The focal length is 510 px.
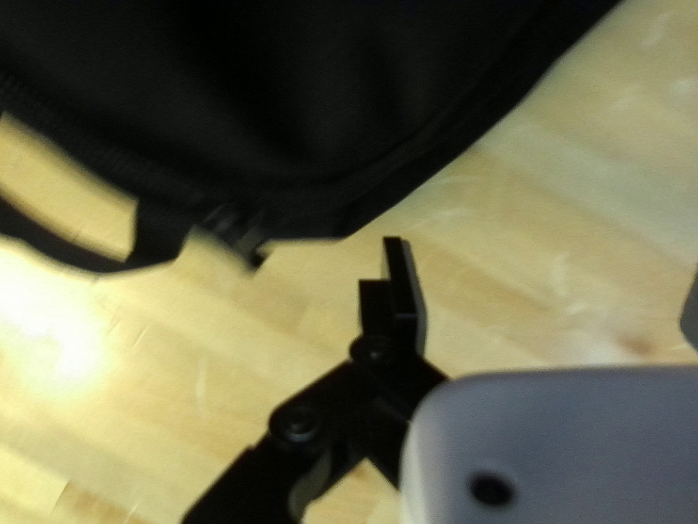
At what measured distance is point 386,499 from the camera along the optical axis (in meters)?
0.293

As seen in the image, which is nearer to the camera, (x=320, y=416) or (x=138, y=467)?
(x=320, y=416)

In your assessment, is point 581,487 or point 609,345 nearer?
point 581,487

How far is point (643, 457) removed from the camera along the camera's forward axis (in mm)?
66

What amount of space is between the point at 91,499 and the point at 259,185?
210 mm

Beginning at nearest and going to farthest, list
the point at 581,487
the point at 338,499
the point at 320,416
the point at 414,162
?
1. the point at 581,487
2. the point at 320,416
3. the point at 414,162
4. the point at 338,499

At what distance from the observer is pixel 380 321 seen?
120 mm

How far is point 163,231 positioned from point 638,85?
25.7 centimetres

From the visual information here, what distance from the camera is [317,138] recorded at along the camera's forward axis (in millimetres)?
254

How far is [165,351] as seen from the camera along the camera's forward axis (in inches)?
11.25

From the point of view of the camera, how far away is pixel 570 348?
281 mm

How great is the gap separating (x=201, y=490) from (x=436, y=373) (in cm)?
24.7

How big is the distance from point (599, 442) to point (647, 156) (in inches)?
9.77

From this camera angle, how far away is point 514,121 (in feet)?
0.876

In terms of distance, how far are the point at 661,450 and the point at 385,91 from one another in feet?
0.711

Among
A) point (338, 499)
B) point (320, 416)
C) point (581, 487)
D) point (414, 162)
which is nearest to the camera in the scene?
point (581, 487)

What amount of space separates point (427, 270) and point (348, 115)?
0.092m

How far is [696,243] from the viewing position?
273mm

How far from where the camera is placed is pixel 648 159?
0.880 feet

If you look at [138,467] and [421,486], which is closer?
[421,486]

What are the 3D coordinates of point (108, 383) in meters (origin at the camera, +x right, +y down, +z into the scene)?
(-0.136, 0.069, 0.289)

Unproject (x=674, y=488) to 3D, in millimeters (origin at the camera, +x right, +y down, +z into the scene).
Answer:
(40, 28, 63)

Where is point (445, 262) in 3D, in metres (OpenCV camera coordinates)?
(0.052, 0.000, 0.277)
